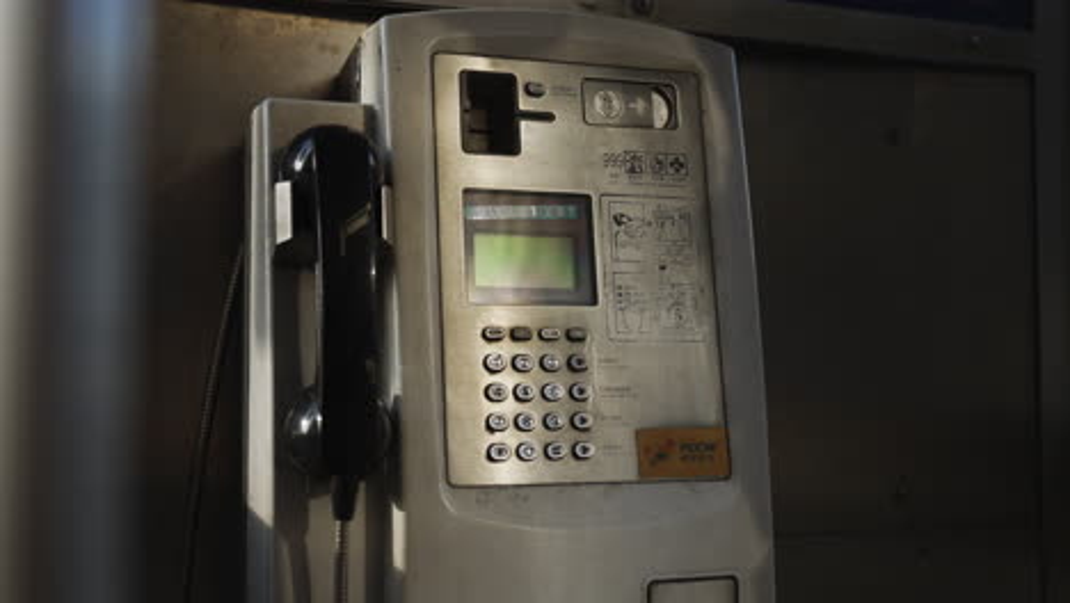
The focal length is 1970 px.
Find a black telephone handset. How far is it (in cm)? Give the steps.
Location: (341, 295)
Endpoints: (328, 126), (350, 515)
Span in the image = sqrt((350 - 328)**2 + (515 - 126)**2) = 390 px
Physical span ~ 21.4 cm
Depth = focal length * physical span / span in the image = 1970 * 21.4 / 390 = 108.1 cm
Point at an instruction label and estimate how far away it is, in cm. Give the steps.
Location: (652, 270)
Endpoints: (643, 199), (664, 339)
Span in the image = sqrt((664 - 643)**2 + (339 - 199)**2) = 142 px
Physical span ~ 8.3 cm
Depth = focal length * physical span / span in the image = 1970 * 8.3 / 142 = 115.1 cm
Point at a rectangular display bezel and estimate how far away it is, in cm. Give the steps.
Location: (533, 229)
Endpoints: (462, 215), (595, 275)
Span in the image = sqrt((595 - 462)**2 + (275 - 215)**2) = 146 px
Physical span ~ 8.5 cm
Depth = focal length * physical span / span in the image = 1970 * 8.5 / 146 = 114.7 cm
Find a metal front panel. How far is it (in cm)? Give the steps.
Location: (627, 275)
Endpoints: (577, 65), (586, 480)
Span in the image = sqrt((586 - 577)**2 + (480 - 65)**2) = 415 px
Physical span ~ 24.4 cm
Depth = focal length * physical span / span in the image = 1970 * 24.4 / 415 = 115.8 cm
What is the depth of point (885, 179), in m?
1.454
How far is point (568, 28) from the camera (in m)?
1.182
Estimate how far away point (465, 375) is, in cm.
110.1
